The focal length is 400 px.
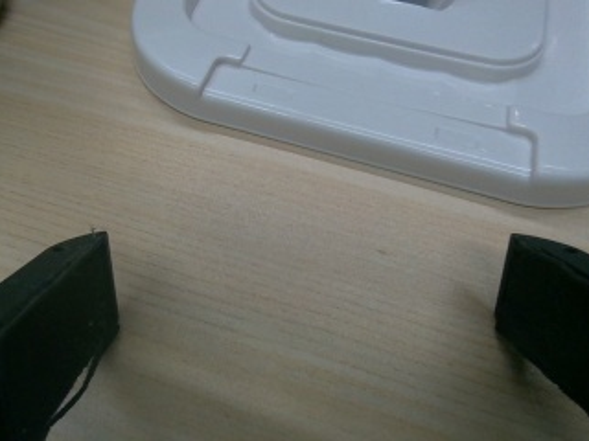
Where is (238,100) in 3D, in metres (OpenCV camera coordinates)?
(-0.016, -0.035, 0.114)

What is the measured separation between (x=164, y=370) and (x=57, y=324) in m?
0.04

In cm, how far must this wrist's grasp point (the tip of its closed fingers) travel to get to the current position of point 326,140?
3.0

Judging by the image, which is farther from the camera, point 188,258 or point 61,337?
point 188,258

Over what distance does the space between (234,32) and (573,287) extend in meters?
0.12

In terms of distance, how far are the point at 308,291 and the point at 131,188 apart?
0.06 metres

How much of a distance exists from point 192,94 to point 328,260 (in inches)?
2.46

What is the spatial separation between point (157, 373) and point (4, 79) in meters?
0.11

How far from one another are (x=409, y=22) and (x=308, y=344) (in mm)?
104

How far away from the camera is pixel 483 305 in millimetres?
101

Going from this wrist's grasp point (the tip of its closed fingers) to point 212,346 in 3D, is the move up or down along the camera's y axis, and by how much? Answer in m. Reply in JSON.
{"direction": "down", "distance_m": 0.023}

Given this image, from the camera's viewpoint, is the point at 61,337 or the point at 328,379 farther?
the point at 328,379

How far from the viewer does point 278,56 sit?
124 millimetres

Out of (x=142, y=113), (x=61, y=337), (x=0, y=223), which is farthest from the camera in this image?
(x=142, y=113)

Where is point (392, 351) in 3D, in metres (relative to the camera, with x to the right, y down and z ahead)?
(0.023, 0.031, 0.095)

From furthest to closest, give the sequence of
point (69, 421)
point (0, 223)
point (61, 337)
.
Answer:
point (0, 223)
point (69, 421)
point (61, 337)

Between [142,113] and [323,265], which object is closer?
[323,265]

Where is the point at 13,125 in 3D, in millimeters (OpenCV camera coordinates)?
(-87, -30, 119)

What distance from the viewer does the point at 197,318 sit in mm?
95

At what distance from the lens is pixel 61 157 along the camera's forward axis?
0.11 metres

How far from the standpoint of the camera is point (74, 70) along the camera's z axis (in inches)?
5.14

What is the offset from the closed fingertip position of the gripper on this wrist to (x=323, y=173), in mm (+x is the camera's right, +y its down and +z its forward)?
(6, -20, 4)

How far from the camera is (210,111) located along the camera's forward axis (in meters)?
0.12

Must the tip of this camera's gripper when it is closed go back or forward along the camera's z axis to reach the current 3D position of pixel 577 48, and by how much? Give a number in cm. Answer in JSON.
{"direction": "forward", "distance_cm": 2.3}

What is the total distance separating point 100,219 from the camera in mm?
106

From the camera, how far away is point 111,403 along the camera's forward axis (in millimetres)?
85

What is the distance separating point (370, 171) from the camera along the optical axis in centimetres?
11.8
